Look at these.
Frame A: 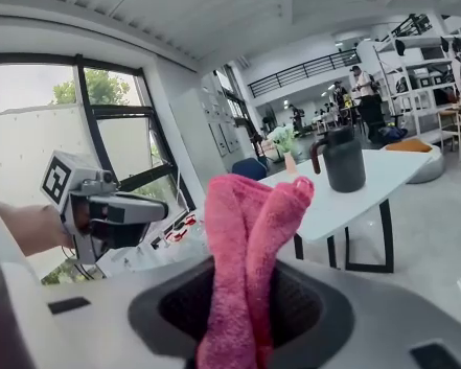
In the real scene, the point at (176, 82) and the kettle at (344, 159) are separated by 8.4 feet, point to point.
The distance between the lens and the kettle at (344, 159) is 1.4 feet.
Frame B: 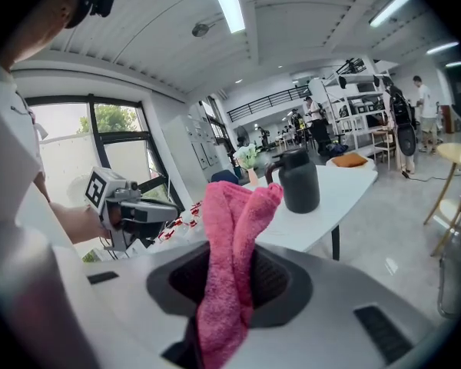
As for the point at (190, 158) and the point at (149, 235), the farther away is the point at (190, 158).
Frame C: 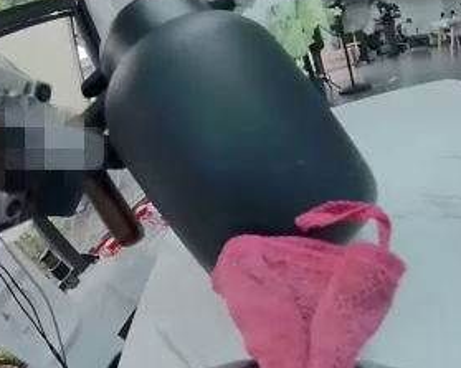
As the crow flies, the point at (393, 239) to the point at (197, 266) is 0.7 feet.
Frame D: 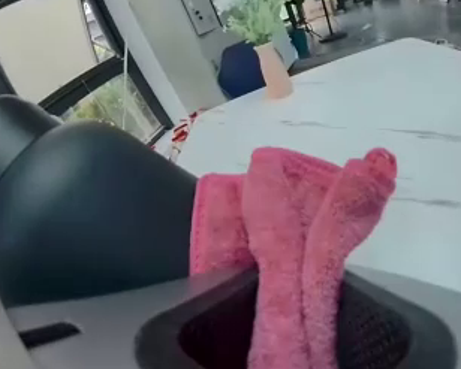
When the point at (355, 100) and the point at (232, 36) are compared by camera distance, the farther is the point at (232, 36).
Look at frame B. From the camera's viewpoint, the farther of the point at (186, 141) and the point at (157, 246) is the point at (186, 141).
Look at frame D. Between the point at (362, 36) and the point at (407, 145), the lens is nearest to the point at (407, 145).
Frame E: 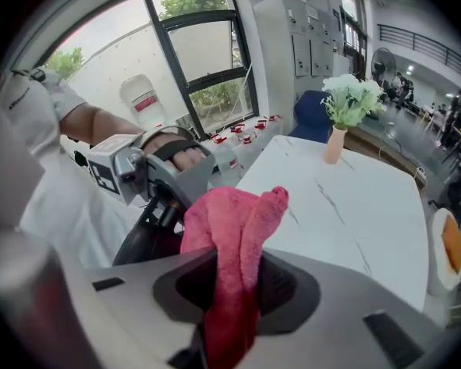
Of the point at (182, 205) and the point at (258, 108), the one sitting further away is the point at (258, 108).
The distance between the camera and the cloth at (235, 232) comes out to 0.3 feet.
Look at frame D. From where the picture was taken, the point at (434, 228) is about 0.5 feet away.
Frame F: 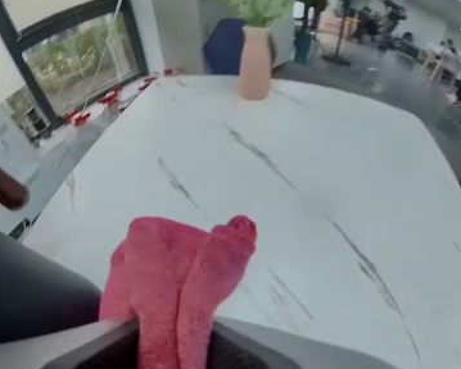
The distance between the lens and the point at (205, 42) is 3.8 feet.
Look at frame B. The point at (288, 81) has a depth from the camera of 12.6 feet.
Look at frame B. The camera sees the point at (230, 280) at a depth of 0.2 feet.
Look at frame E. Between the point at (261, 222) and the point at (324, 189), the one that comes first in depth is the point at (261, 222).
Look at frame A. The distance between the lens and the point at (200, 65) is 8.9 feet.
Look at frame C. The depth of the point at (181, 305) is 0.7 feet.
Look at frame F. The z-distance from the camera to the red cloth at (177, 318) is 0.2 feet.
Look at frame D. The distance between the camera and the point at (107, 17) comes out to 4.8 feet.
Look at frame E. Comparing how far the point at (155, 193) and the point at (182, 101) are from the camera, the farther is the point at (182, 101).
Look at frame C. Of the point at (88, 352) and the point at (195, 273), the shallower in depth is the point at (195, 273).
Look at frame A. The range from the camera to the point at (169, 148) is 6.9 feet.
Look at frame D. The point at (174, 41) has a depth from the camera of 4.6 feet.
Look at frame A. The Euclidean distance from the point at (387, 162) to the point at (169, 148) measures 7.4 feet.
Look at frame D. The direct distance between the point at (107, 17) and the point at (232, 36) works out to 3.3 feet.
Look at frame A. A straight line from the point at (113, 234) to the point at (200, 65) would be 11.7 feet long.
